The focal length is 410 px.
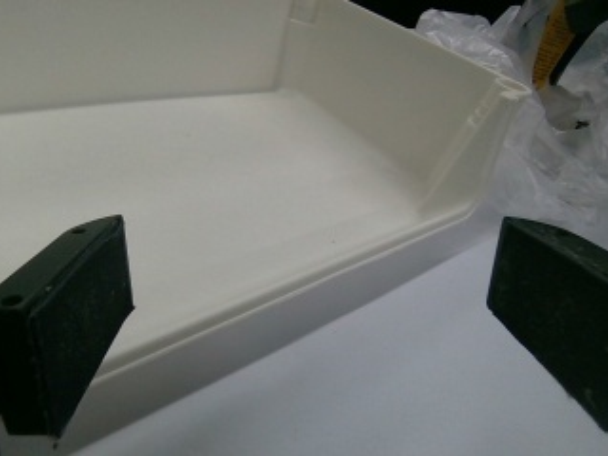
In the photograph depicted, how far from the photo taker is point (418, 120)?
0.896 feet

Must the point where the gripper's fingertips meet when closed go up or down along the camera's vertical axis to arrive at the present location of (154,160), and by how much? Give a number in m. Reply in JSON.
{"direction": "up", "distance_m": 0.047}

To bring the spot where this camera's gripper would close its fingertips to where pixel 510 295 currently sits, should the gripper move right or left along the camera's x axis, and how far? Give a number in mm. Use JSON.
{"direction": "right", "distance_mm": 47}

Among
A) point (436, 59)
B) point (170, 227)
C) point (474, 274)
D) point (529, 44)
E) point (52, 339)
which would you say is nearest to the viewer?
point (52, 339)

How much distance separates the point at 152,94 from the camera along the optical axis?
280 mm

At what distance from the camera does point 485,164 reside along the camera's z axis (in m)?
0.223

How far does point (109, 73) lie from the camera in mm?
254

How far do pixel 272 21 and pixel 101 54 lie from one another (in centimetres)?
13.1

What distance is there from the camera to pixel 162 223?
0.198m

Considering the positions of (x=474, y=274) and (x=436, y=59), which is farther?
(x=436, y=59)

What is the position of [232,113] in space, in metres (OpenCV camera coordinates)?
(-0.052, -0.084, 0.297)

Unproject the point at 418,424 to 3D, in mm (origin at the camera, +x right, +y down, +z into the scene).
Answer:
(43, 74, 158)

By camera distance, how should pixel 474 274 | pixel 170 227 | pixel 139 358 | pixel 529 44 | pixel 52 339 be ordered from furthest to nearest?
1. pixel 529 44
2. pixel 474 274
3. pixel 170 227
4. pixel 139 358
5. pixel 52 339

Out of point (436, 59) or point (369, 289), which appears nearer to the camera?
point (369, 289)

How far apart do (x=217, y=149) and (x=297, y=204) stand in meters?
0.066

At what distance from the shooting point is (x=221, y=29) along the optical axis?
0.288m

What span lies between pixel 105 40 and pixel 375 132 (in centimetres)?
18.7

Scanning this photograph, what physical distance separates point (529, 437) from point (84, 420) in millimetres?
163

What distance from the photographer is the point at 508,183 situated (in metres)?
0.285

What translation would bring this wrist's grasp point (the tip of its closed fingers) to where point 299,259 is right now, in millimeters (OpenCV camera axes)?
(-2, 8, 88)

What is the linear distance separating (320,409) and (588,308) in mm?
100

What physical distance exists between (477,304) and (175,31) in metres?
0.248

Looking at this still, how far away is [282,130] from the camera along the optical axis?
0.295 m

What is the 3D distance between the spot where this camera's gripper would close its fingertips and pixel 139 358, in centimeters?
5.9

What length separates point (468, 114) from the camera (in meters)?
0.248

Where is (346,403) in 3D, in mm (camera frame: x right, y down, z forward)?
(16, 66, 156)

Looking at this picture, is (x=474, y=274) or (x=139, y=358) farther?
(x=474, y=274)
